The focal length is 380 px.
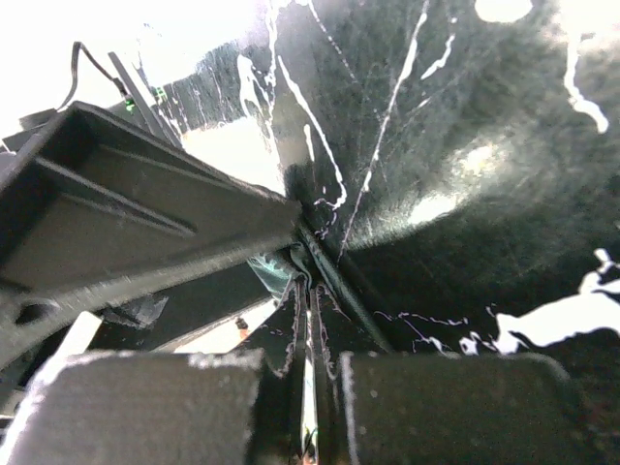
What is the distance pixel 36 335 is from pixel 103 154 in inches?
2.37

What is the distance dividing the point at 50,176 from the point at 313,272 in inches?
3.53

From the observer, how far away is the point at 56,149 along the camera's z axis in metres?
0.11

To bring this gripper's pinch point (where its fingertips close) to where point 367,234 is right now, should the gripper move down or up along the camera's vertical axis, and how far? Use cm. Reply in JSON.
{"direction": "up", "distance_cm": 2.0}

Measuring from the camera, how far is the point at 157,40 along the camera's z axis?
0.21 m

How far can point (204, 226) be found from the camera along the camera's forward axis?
119 mm

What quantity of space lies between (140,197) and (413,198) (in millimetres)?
90

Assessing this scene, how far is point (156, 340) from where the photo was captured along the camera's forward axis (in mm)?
158

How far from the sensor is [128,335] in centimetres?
15.9

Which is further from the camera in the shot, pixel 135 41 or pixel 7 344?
pixel 135 41

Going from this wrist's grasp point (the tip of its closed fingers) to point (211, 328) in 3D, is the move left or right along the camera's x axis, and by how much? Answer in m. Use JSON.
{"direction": "left", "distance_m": 0.042}

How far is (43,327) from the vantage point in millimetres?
101

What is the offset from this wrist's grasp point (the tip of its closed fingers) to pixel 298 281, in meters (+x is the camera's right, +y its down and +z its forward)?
(-0.004, -0.003, -0.011)

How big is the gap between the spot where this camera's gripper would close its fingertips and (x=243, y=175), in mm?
70

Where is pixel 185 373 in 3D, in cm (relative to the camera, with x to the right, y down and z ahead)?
(-1.1, 1.2, 3.3)

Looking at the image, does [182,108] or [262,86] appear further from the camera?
[182,108]

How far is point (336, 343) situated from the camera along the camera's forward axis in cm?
8.4

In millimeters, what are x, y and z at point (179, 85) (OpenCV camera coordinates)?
(-77, -87, 217)

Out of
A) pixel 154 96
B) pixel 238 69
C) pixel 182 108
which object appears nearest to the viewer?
pixel 238 69

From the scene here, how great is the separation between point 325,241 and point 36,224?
3.54 inches

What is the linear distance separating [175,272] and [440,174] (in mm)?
81

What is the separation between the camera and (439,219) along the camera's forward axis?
0.07 m

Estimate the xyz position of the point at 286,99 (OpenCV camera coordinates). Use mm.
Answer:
(-7, -36, 101)

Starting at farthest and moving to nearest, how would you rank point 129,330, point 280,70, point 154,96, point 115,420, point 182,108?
point 154,96 → point 182,108 → point 129,330 → point 280,70 → point 115,420

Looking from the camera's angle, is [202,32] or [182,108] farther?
[182,108]

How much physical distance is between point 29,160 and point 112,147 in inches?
1.01

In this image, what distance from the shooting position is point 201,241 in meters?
0.12
